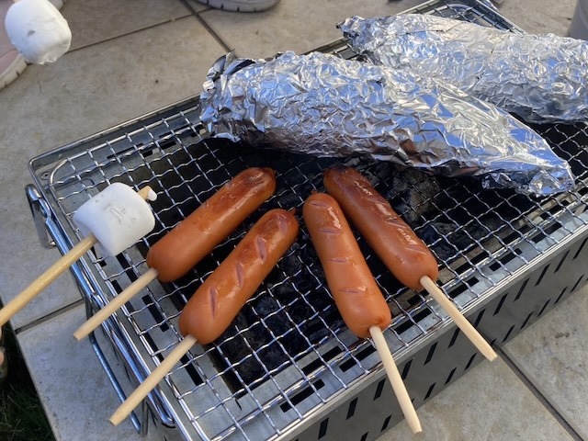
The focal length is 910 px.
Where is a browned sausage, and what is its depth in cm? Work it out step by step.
Location: (344, 266)
Endpoints: (311, 195), (368, 336)
Span in the image = √((368 - 311)² + (336 - 195)²) = 152 px
Actual span ≈ 8.3 cm
Distance from the camera = focal length × actual span / span in the image = 910 × 8.3 / 152 = 49.7 cm
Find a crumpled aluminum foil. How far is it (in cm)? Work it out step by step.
Location: (377, 118)
Endpoints: (206, 83), (567, 165)
Span in the image = √((567 - 206)² + (165 - 83)²) = 370 px
Actual span ≈ 22.5 cm
Distance from the camera = focal length × actual span / span in the image = 910 × 22.5 / 370 = 55.3 cm
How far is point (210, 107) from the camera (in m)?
0.572
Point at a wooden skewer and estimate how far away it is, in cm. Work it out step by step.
Location: (396, 379)
Endpoints: (373, 326), (418, 433)
Span in the image = √((418 - 373)² + (433 - 326)²) = 116 px
Actual span ≈ 5.8 cm
Distance from the camera = focal length × actual span / span in the image = 910 × 5.8 / 116 = 45.5 cm
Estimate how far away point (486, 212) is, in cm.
56.4
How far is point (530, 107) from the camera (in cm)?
60.3
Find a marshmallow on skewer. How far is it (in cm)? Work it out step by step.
Location: (116, 218)
Endpoints: (80, 230), (156, 197)
Span in the image = √((156 - 80)² + (230 - 197)²) = 83 px
Actual span ≈ 4.3 cm
Distance from the camera = focal length × actual span / span in the image = 910 × 4.3 / 83 = 47.1 cm
